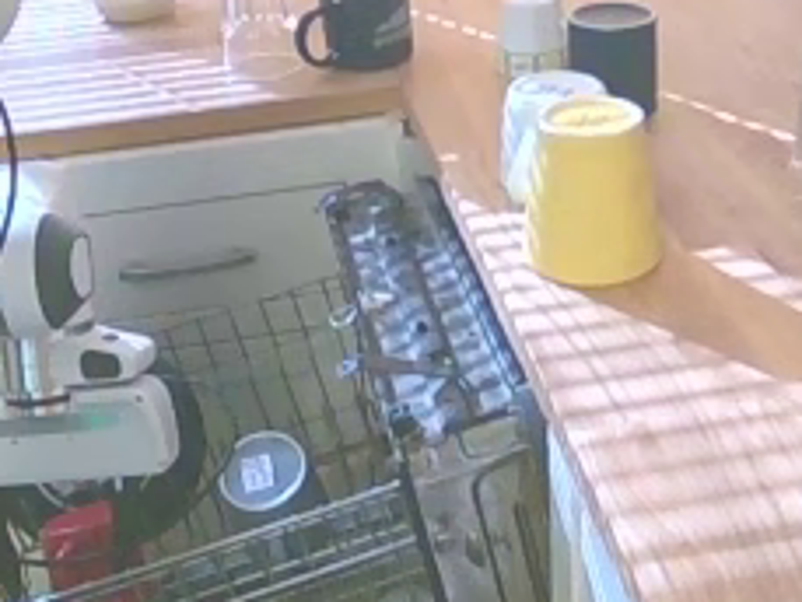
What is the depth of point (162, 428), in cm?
108.4
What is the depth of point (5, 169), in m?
1.052
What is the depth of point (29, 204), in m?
1.008
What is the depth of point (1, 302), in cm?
96.6
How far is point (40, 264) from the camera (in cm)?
96.9
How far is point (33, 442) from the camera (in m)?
1.086
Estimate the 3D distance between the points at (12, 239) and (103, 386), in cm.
16.1
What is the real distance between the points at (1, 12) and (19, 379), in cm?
32.6
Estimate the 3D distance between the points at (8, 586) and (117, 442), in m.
0.153
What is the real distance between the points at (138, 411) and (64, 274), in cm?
14.8
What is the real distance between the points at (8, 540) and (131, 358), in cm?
18.9
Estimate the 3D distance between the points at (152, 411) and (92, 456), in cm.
6.2
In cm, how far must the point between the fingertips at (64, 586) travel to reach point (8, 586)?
4.3
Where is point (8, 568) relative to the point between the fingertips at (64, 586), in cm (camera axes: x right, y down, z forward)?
-4.2, -1.7, -0.8
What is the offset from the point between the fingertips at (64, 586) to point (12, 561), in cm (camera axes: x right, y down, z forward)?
-4.2, -2.0, -0.2
